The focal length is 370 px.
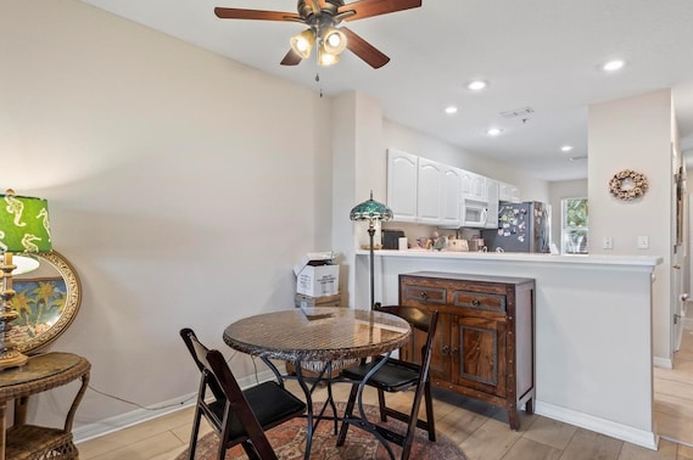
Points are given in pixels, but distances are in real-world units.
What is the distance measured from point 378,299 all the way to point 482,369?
1307mm

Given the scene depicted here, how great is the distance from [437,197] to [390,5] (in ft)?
10.3

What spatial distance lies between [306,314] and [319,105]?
7.19 ft

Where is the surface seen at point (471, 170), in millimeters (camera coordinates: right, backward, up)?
(2016, -5891, 945)

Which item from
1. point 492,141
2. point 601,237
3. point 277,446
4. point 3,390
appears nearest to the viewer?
point 3,390

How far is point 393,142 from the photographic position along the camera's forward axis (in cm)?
438

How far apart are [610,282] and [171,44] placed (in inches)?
130

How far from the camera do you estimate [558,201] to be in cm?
853

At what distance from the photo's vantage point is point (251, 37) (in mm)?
2616

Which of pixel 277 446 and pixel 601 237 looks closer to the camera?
pixel 277 446

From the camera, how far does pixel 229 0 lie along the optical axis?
2226 mm

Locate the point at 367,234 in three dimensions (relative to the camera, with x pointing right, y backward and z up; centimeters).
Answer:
(21, -364, -4)

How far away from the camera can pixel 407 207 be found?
13.7 ft

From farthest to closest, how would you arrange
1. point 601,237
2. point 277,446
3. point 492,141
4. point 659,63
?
point 492,141 → point 601,237 → point 659,63 → point 277,446

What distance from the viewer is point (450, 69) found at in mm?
3027

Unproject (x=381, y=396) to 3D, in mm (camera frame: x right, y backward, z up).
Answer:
(227, -2340, -1053)

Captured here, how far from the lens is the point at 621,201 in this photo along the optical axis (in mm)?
3596

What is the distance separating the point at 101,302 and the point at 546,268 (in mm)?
2869

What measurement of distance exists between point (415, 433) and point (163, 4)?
3.02 meters

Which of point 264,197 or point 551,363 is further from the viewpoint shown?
point 264,197

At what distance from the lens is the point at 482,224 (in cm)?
555

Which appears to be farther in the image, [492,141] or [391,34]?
[492,141]

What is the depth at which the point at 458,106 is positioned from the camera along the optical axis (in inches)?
152
